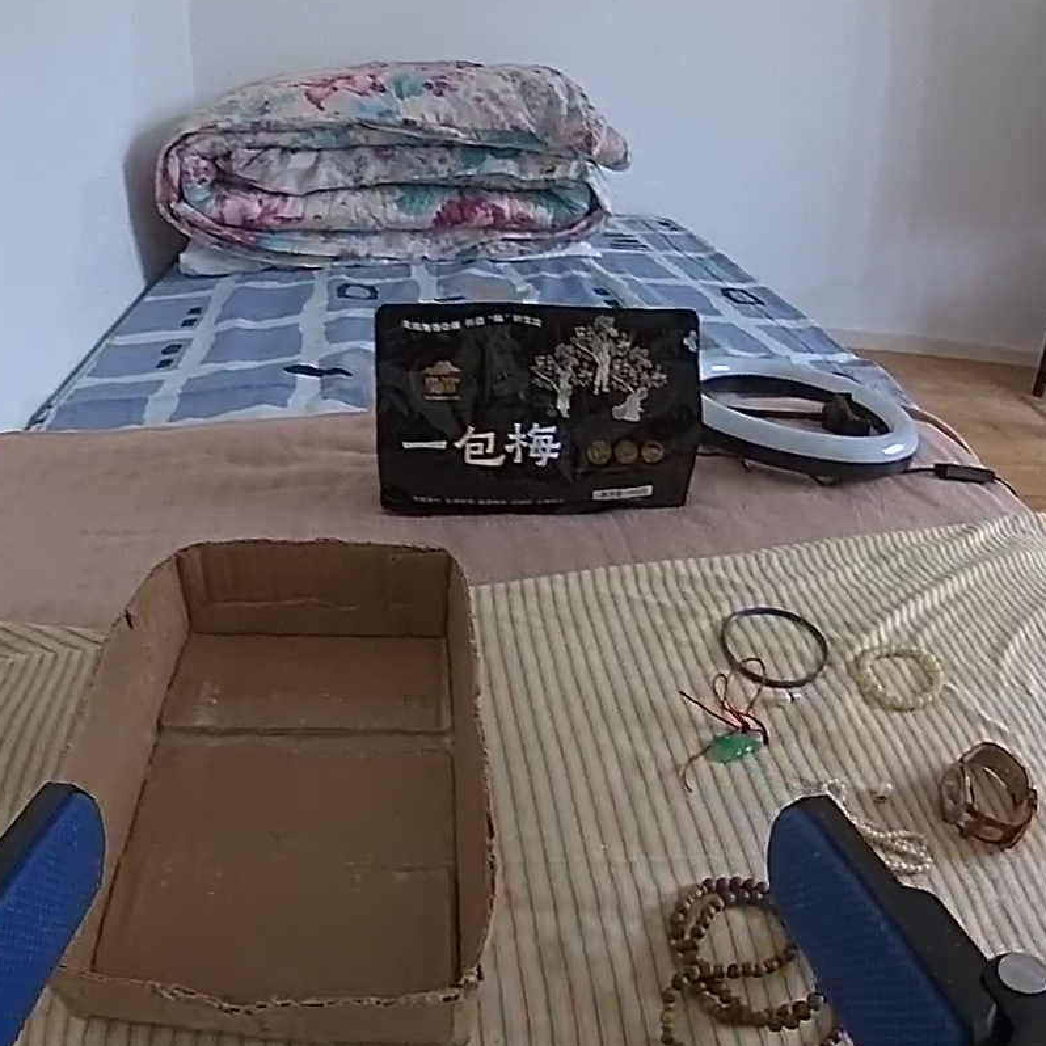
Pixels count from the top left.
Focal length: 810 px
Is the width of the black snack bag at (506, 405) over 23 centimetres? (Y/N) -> N
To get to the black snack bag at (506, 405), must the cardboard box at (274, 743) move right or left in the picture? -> right
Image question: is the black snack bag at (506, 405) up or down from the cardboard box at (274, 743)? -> up
